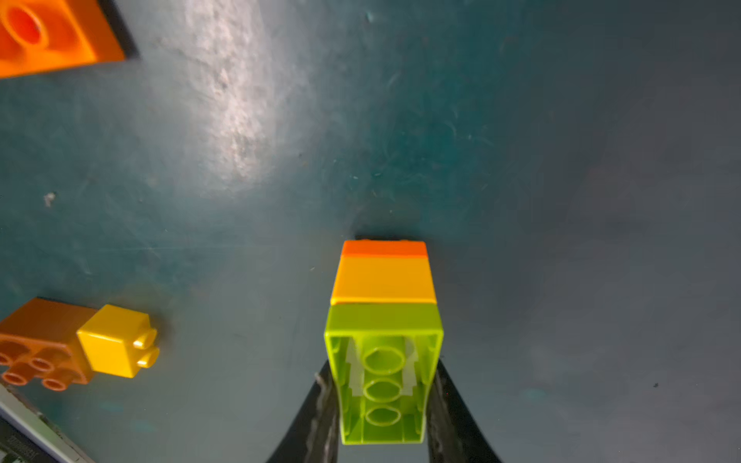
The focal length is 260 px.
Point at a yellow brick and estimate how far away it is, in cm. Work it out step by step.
Location: (117, 336)
Endpoints: (101, 308), (137, 372)
Size in the image = √((137 - 101)² + (372 - 308)²) = 73 px
Real size ≈ 3.5 cm
Distance from the camera = focal length · real size / size in the image = 260 · 3.5 / 73 = 12.5 cm
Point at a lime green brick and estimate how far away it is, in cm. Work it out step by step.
Location: (384, 340)
Endpoints: (332, 374), (434, 374)
Size in the image = 434 - 332 = 102 px
Real size ≈ 3.1 cm
Distance from the camera = focal length · real size / size in the image = 260 · 3.1 / 102 = 7.9 cm
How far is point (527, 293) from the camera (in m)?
0.126
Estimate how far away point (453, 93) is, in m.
0.084
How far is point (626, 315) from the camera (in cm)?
13.3
